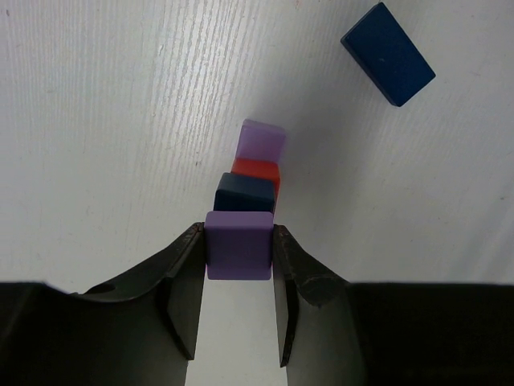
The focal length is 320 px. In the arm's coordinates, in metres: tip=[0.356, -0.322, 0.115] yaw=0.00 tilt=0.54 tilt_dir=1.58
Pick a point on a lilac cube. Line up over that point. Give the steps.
Lilac cube: pixel (238, 236)
Going straight down, the gripper lands at: (239, 231)
Gap right in the picture ≈ 0.000 m
Gap up in the picture ≈ 0.004 m
Picture right, in the arm's axes = (cos(yaw), sin(yaw)) = (cos(0.00), sin(0.00)) = (1.000, 0.000)
Picture up, in the arm's axes = (-sin(yaw), cos(yaw)) = (0.000, 1.000)
Move = gap right × picture right + gap up × picture up = 0.000 × (1.000, 0.000) + 0.004 × (0.000, 1.000) = (0.000, 0.004) m
New position = tip + move = (0.356, -0.322) + (0.000, 0.004) = (0.356, -0.318) m
Length of the move = √(0.000² + 0.004²) = 0.004 m
Lined up before the move (within 0.02 m)? 0.004 < 0.02, so yes
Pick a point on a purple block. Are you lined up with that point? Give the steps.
Purple block: pixel (261, 140)
Going straight down, the gripper lands at: (239, 231)
Gap right in the picture ≈ 0.011 m
Gap up in the picture ≈ 0.031 m
Picture right, in the arm's axes = (cos(yaw), sin(yaw)) = (cos(0.00), sin(0.00)) = (1.000, 0.000)
Picture up, in the arm's axes = (-sin(yaw), cos(yaw)) = (0.000, 1.000)
Move = gap right × picture right + gap up × picture up = 0.011 × (1.000, 0.000) + 0.031 × (0.000, 1.000) = (0.011, 0.031) m
New position = tip + move = (0.356, -0.322) + (0.011, 0.031) = (0.367, -0.291) m
Length of the move = √(0.011² + 0.031²) = 0.033 m
Lined up (within 0.02 m)? 0.033 ≥ 0.02, so no
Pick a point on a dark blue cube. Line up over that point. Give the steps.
Dark blue cube: pixel (377, 42)
Going straight down, the gripper lands at: (239, 231)
Gap right in the picture ≈ 0.084 m
Gap up in the picture ≈ 0.091 m
Picture right, in the arm's axes = (cos(yaw), sin(yaw)) = (cos(0.00), sin(0.00)) = (1.000, 0.000)
Picture up, in the arm's axes = (-sin(yaw), cos(yaw)) = (0.000, 1.000)
Move = gap right × picture right + gap up × picture up = 0.084 × (1.000, 0.000) + 0.091 × (0.000, 1.000) = (0.084, 0.091) m
New position = tip + move = (0.356, -0.322) + (0.084, 0.091) = (0.440, -0.231) m
Length of the move = √(0.084² + 0.091²) = 0.124 m
Lined up before the move (within 0.02 m)? 0.124 ≥ 0.02, so no
